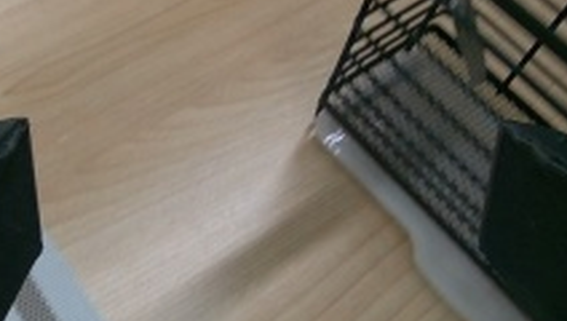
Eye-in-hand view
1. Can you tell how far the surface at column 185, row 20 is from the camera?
0.309 meters
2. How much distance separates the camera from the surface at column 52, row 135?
0.261 meters
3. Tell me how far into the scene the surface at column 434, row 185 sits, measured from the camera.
0.268 meters
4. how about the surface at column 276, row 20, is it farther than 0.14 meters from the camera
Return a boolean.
true
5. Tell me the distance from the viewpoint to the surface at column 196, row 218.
0.256 meters
